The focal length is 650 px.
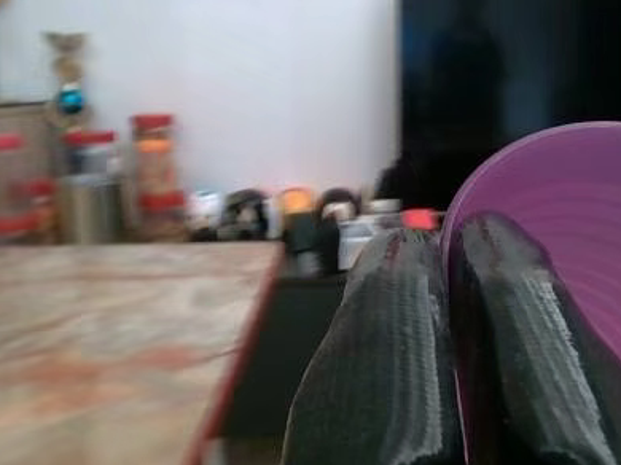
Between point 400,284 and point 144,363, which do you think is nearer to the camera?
point 400,284

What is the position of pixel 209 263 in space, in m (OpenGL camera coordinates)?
(-0.127, -0.040, -0.857)

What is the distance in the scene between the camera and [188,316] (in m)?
0.665

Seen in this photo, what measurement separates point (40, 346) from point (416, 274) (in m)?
0.589

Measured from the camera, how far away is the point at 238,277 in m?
0.804

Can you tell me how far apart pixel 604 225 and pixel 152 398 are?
1.384 feet

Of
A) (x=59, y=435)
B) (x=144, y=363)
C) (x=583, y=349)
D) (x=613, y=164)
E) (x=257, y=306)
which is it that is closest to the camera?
(x=583, y=349)

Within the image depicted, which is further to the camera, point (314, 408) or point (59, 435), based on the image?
point (59, 435)

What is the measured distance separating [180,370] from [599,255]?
44.4 cm

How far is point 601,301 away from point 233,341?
1.550 feet

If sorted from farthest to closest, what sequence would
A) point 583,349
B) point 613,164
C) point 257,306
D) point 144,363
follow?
point 257,306 → point 144,363 → point 613,164 → point 583,349

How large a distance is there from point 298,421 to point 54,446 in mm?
427

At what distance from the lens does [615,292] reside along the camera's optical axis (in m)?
0.133

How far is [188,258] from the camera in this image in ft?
2.897

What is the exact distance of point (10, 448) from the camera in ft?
1.458

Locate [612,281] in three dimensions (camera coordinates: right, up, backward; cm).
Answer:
(6.5, -1.1, -13.3)

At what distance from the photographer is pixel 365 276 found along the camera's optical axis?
7.9 centimetres

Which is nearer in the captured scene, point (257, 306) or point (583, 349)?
point (583, 349)

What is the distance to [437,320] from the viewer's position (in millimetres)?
70

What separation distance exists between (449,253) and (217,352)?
48.5 centimetres

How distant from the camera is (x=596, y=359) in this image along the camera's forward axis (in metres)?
0.062

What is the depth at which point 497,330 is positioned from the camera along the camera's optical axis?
0.067 meters

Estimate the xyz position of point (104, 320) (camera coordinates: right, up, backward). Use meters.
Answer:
(-0.199, -0.086, -0.668)
